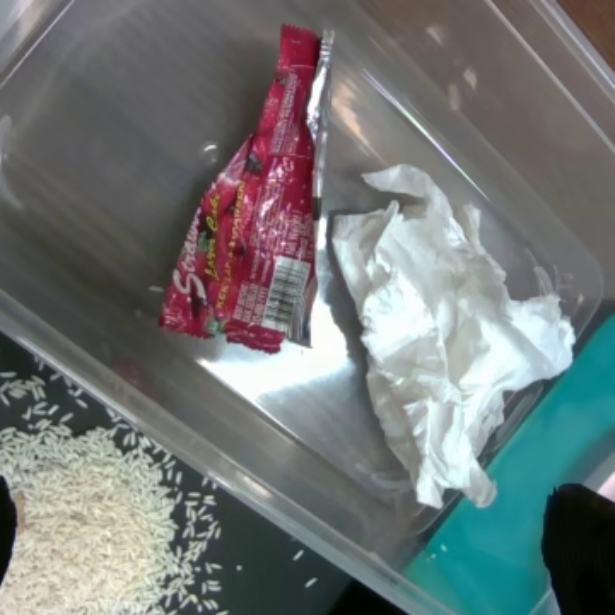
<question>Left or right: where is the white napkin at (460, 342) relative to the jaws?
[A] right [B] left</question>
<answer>A</answer>
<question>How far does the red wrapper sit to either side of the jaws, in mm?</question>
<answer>left by 18 millimeters</answer>
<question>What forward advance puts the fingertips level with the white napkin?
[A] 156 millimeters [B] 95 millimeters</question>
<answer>A</answer>
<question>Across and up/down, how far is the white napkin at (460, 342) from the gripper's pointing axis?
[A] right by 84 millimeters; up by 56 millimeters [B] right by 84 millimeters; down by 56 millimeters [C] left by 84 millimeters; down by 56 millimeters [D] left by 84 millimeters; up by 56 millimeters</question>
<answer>B</answer>
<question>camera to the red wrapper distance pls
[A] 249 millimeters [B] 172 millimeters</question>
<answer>A</answer>
